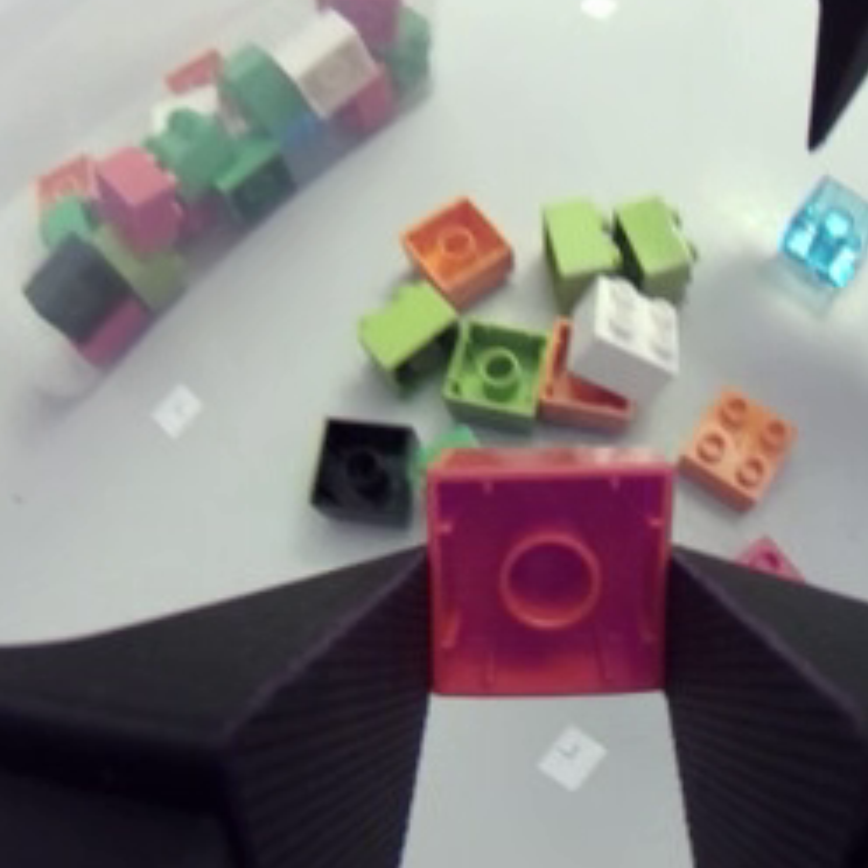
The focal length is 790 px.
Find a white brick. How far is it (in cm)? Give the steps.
Pixel: (624, 355)
Edge pixels: (576, 316), (676, 366)
Size in pixels = sqrt((676 - 576)^2 + (366 - 316)^2) = 112 px
True size: about 3.7 cm
Depth = focal length * true size / size in pixels = 790 * 3.7 / 112 = 26.1 cm
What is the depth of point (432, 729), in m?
0.244
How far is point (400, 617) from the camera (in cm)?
8.6
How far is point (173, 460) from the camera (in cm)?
28.3
